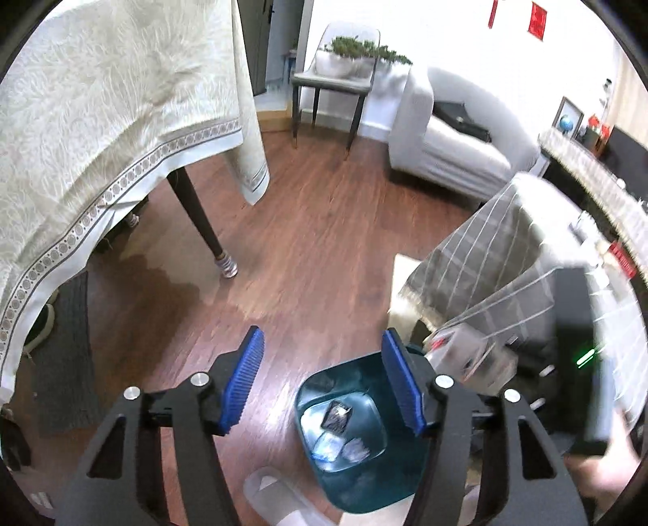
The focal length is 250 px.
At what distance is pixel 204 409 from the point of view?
65 millimetres

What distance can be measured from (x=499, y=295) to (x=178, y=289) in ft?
2.532

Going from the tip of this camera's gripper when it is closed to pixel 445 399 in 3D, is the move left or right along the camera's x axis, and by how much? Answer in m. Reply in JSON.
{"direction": "right", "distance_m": 0.042}

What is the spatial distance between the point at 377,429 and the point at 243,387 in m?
0.553

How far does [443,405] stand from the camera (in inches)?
2.64

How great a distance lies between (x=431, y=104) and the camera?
0.788m

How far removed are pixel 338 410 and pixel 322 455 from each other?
0.385 ft

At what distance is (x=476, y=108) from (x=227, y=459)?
1904 millimetres

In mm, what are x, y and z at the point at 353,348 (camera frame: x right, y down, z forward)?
(86, 216, 637)

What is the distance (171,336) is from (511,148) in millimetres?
1605

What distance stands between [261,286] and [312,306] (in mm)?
161

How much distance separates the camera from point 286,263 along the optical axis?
78.4 cm

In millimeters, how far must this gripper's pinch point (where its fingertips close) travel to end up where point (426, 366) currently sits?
60

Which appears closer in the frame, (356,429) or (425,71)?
(356,429)

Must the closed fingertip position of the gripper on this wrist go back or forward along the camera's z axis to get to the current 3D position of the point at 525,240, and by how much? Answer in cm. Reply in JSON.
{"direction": "forward", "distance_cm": 8.4}

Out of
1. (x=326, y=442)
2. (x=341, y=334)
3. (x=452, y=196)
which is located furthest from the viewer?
(x=452, y=196)

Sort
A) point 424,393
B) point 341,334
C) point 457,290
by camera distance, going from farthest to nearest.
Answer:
point 341,334 → point 457,290 → point 424,393

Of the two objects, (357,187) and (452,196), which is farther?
(452,196)

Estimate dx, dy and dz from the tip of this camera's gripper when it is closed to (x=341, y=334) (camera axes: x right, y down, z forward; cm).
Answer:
(5.3, 14.5, 53.0)

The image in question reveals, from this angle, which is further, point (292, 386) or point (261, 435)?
point (292, 386)

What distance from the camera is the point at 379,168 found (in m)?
1.262

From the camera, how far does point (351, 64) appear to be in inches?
38.94

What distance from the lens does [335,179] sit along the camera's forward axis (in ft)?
3.698

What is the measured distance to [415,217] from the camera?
1.030 m

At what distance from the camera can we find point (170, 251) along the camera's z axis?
29.36 inches

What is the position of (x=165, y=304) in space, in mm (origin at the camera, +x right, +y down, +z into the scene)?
(-463, 108, 628)

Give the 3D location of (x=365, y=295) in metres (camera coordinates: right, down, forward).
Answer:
(0.133, 0.085, 0.746)
